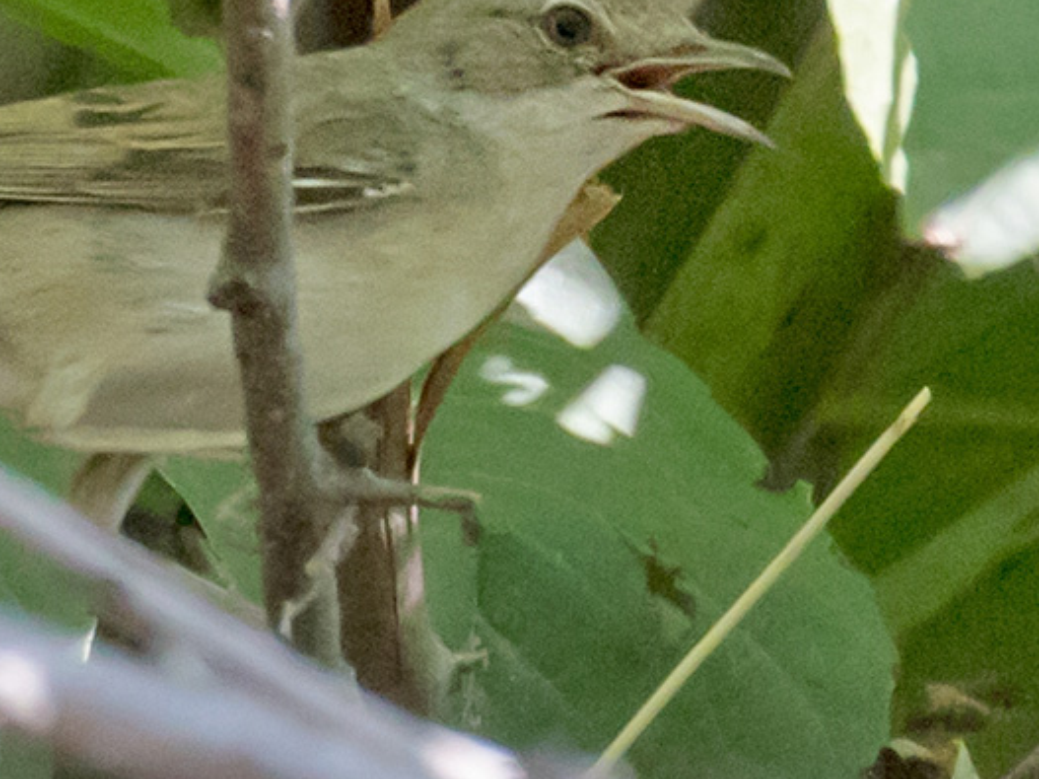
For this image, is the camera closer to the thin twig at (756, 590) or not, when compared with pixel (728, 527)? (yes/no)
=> yes
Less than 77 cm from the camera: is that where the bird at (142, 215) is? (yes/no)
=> yes
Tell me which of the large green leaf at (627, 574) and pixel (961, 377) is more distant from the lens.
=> pixel (961, 377)
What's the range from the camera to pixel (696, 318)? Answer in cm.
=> 37.1 cm
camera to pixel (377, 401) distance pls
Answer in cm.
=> 31.2 cm
